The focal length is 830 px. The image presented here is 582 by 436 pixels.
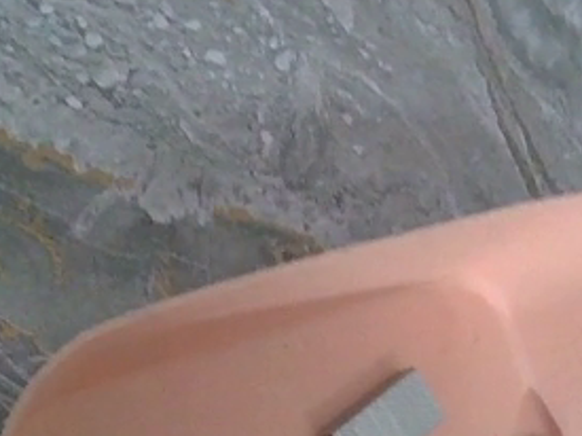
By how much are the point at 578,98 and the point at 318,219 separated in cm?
9.0

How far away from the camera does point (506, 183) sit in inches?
7.91

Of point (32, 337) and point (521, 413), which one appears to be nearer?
point (32, 337)

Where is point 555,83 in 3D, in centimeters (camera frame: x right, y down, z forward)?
(6.8, -3.4, 21.7)

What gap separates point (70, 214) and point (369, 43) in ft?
0.26

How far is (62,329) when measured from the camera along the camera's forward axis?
143 mm

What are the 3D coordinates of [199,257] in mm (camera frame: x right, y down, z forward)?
(-17, 8, 160)

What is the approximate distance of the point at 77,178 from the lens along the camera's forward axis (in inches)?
5.98

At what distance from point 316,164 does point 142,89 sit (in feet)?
0.13

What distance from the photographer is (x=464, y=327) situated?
0.18 metres

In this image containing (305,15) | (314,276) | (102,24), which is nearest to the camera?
(314,276)

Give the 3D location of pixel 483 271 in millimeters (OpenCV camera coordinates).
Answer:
(42, 12, 179)

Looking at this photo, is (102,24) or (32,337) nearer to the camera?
(32,337)

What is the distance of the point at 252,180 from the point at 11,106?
0.155 ft

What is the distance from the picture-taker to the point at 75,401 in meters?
0.14

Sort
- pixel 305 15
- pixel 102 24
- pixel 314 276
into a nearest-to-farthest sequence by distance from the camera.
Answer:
pixel 314 276 < pixel 102 24 < pixel 305 15

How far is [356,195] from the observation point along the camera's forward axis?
0.18 m

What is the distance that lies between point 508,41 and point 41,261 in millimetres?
130

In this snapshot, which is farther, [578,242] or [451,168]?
[451,168]

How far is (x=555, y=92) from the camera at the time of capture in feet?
0.71

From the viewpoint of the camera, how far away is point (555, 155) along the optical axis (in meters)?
0.21

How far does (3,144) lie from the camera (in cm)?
14.7
